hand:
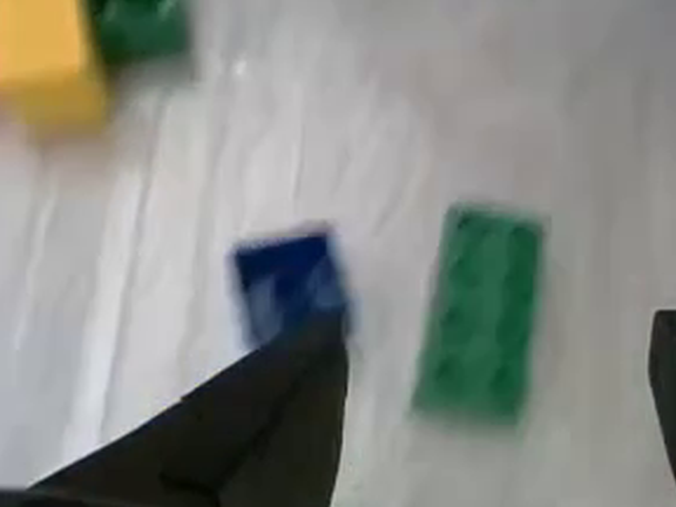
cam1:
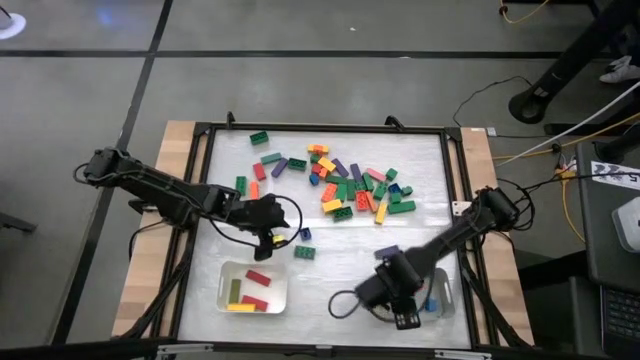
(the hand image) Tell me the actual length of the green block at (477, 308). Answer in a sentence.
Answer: The longest visible dimension of the green block at (477, 308) is 6.6 centimeters.
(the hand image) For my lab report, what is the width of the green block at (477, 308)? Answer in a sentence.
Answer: The estimated width of the green block at (477, 308) is 3.2 centimeters.
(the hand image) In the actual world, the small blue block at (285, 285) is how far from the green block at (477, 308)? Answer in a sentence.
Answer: In the real scene, the small blue block at (285, 285) and the green block at (477, 308) are separated by 5.8 centimeters, point to point.
